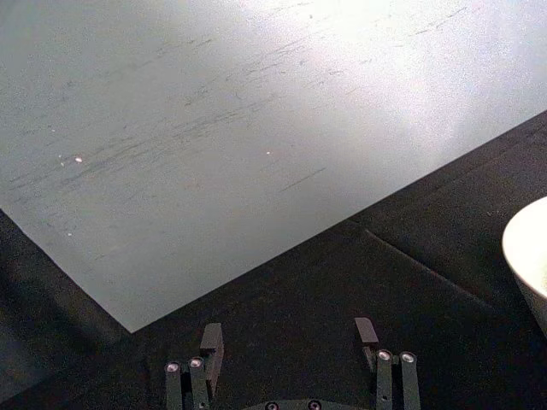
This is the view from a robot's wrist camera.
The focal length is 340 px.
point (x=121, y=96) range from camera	57 centimeters
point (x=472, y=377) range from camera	23 centimeters
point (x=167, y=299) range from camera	72 centimeters
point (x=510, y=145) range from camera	46 centimeters
